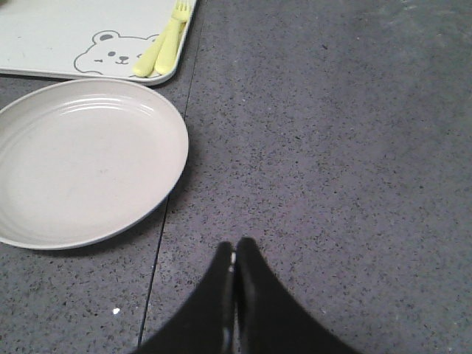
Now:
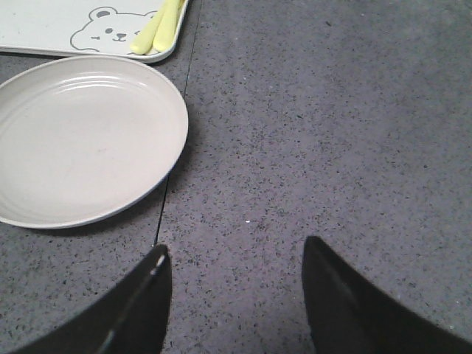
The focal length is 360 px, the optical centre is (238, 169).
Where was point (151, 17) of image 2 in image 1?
[153, 40]
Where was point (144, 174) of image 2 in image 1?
[145, 195]
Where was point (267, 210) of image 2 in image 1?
[266, 230]
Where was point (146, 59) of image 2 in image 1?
[148, 81]
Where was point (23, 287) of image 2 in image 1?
[23, 309]
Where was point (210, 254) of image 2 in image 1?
hidden
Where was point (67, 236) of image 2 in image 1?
[68, 257]
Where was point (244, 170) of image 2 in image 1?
[243, 191]
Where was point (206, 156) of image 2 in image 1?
[205, 177]
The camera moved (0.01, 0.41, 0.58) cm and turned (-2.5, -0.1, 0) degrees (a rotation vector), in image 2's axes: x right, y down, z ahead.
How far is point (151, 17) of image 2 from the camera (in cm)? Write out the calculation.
Match in image 1: (153, 40)
Lens distortion: small
Corrected for the turn = (153, 40) rotated by (2.5, 0.1, 0) degrees = (152, 22)
Parallax in y = 22 - 17 = 5 px, too small to triangulate
Estimated depth ≈ 46.6 cm
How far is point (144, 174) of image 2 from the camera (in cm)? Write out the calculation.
Match in image 1: (145, 195)
Lens distortion: small
Corrected for the turn = (145, 195) rotated by (2.5, 0.1, 0) degrees = (146, 179)
Parallax in y = 179 - 174 = 5 px, too small to triangulate
Estimated depth ≈ 31.4 cm
